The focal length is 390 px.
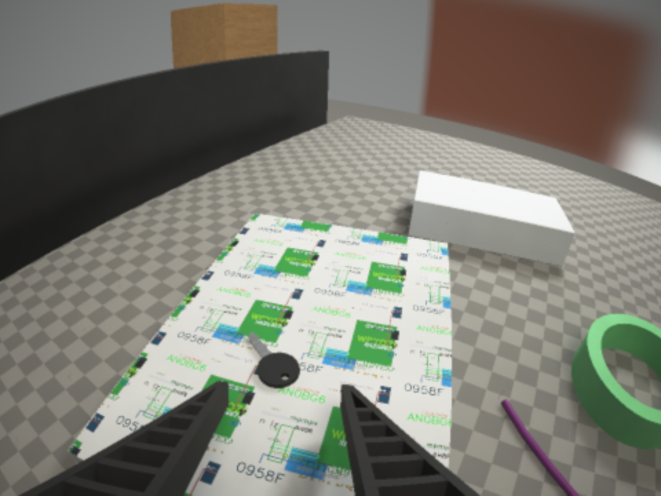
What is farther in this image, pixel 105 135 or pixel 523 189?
pixel 523 189

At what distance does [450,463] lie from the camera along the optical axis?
0.161 meters

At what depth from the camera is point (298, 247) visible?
27.6cm

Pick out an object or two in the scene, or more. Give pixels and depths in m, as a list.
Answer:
- book [335, 338]: 0.202 m
- key [274, 365]: 0.179 m
- box [490, 218]: 0.311 m

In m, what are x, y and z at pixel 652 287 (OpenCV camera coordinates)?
(0.318, 0.038, 0.290)

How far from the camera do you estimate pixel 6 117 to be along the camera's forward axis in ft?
0.813

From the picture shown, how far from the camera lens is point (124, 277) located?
267mm

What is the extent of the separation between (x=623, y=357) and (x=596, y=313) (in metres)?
0.049

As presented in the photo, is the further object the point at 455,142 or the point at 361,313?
the point at 455,142

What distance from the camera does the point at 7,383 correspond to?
16.7 cm

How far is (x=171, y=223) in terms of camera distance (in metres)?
0.339

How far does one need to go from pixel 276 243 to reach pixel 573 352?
0.226 metres

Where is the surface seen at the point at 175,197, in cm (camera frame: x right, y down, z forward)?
(-16.4, -5.4, 38.7)

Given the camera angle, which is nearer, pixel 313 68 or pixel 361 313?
pixel 361 313

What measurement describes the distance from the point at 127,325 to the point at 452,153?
0.505m

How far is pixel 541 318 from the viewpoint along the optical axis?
0.829 feet

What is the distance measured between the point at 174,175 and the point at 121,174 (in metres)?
0.082

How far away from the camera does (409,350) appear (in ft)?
0.645
